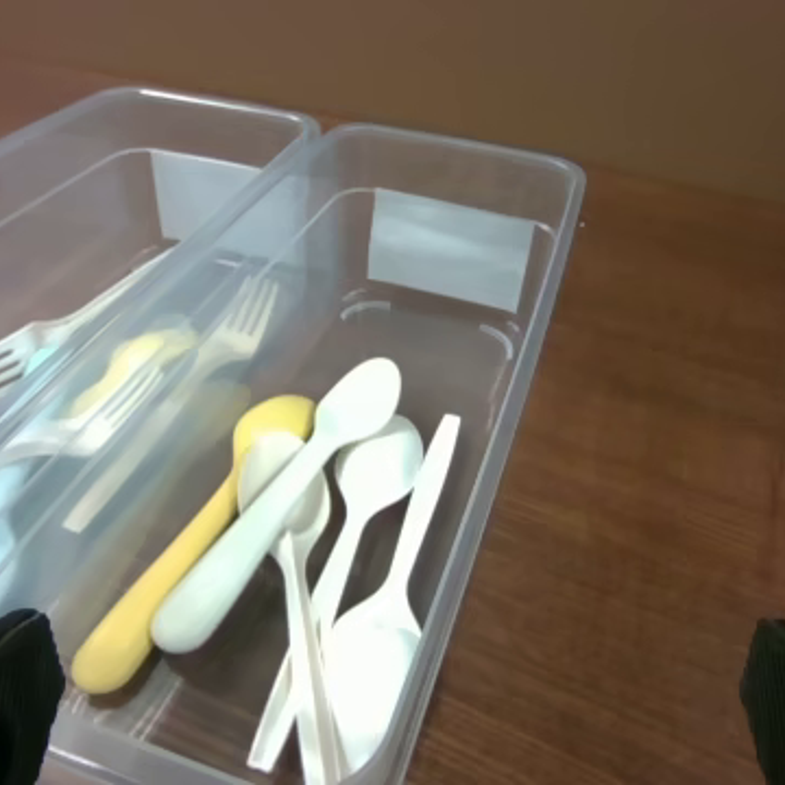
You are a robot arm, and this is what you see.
The straight-line distance between the gripper tips and the white spoon at pixel 356,406 is 22.5 cm.
On the wrist cam picture, the yellow spoon at pixel 114,650 is away from where the fingers aim, vertically, by 10.8 cm down.
The forward offset of the yellow spoon at pixel 114,650 from the gripper's fingertips along the approach axis is 10.7 cm.
The side offset from the fingertips to the yellow spoon at pixel 114,650 works out to 9.8 cm left.
